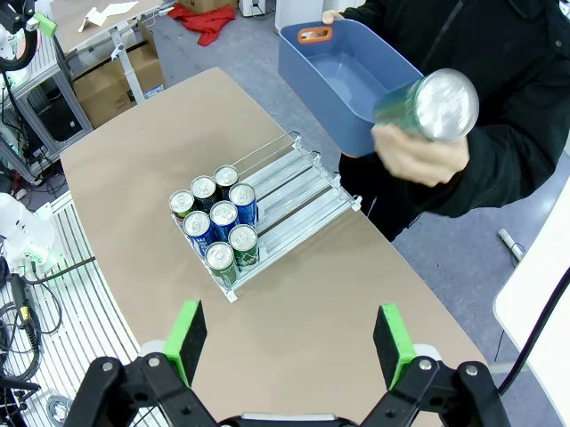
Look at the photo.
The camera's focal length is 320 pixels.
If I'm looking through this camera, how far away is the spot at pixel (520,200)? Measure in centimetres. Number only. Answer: 189.6
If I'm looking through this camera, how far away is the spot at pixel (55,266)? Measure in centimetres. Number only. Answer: 79.8
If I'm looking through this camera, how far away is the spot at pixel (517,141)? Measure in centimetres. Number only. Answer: 43.9
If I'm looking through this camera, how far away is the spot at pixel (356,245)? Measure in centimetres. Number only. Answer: 72.3
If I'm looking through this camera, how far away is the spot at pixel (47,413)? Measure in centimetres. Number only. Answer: 58.9
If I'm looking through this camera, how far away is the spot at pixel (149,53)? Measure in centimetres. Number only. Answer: 174.0
